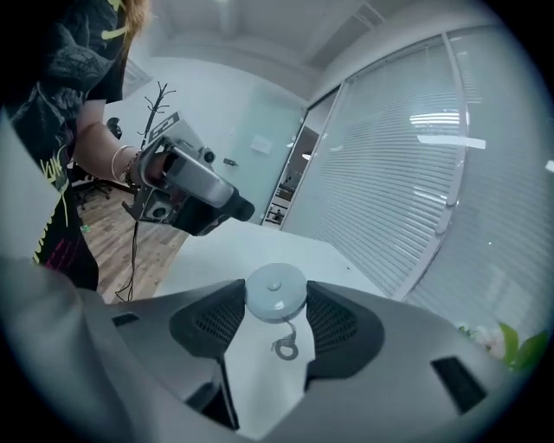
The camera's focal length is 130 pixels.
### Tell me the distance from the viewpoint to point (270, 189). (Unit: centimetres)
That's 193.5 cm.

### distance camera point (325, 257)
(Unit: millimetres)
I'd say 448 mm.

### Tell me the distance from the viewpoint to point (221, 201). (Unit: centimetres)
Point (221, 201) sits about 11.0 cm away.

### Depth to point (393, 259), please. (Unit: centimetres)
37.2 cm, roughly.

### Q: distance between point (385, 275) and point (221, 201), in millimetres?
About 564 mm.

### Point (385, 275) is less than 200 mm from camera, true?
no

